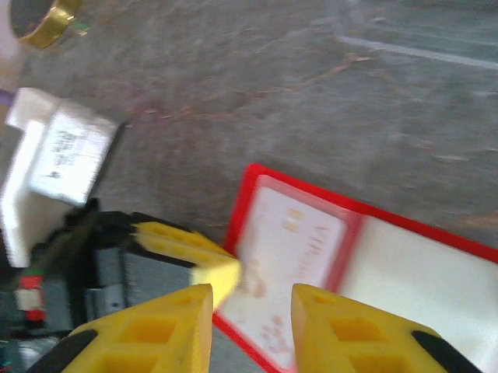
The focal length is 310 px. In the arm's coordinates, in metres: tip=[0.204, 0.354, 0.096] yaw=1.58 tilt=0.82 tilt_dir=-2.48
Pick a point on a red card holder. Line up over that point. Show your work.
Red card holder: pixel (366, 257)
Spot straight below the gripper: (330, 274)
Error right in the image ≈ 0.018 m
Error up in the image ≈ 0.009 m
Image right, in the arm's axes = (cos(yaw), sin(yaw)) = (cos(1.58), sin(1.58)) = (-0.009, 1.000)
Image up, in the arm's axes = (-sin(yaw), cos(yaw)) = (-1.000, -0.009)
Move = error right × image right + error up × image up = 0.018 × (-0.009, 1.000) + 0.009 × (-1.000, -0.009) = (-0.009, 0.018) m
Goal = tip + move = (0.204, 0.354) + (-0.009, 0.018) = (0.195, 0.372) m
Length of the move = √((-0.009)² + 0.018²) = 0.02012 m
Lined up already (within 0.02 m)? 0.02012 ≥ 0.02, so no
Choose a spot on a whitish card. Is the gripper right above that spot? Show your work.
Whitish card: pixel (292, 249)
Spot straight below the gripper: (330, 274)
Error right in the image ≈ -0.021 m
Error up in the image ≈ 0.012 m
Image right, in the arm's axes = (cos(yaw), sin(yaw)) = (cos(1.58), sin(1.58)) = (-0.009, 1.000)
Image up, in the arm's axes = (-sin(yaw), cos(yaw)) = (-1.000, -0.009)
Move = error right × image right + error up × image up = -0.021 × (-0.009, 1.000) + 0.012 × (-1.000, -0.009) = (-0.012, -0.021) m
Goal = tip + move = (0.204, 0.354) + (-0.012, -0.021) = (0.192, 0.333) m
Length of the move = √((-0.012)² + (-0.021)²) = 0.024 m
Lined up (within 0.02 m)? 0.024 ≥ 0.02, so no
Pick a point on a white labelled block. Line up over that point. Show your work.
White labelled block: pixel (58, 155)
Spot straight below the gripper: (330, 274)
Error right in the image ≈ -0.077 m
Error up in the image ≈ 0.052 m
Image right, in the arm's axes = (cos(yaw), sin(yaw)) = (cos(1.58), sin(1.58)) = (-0.009, 1.000)
Image up, in the arm's axes = (-sin(yaw), cos(yaw)) = (-1.000, -0.009)
Move = error right × image right + error up × image up = -0.077 × (-0.009, 1.000) + 0.052 × (-1.000, -0.009) = (-0.051, -0.077) m
Goal = tip + move = (0.204, 0.354) + (-0.051, -0.077) = (0.153, 0.277) m
Length of the move = √((-0.051)² + (-0.077)²) = 0.092 m
Lined up already (within 0.02 m)? 0.092 ≥ 0.02, so no
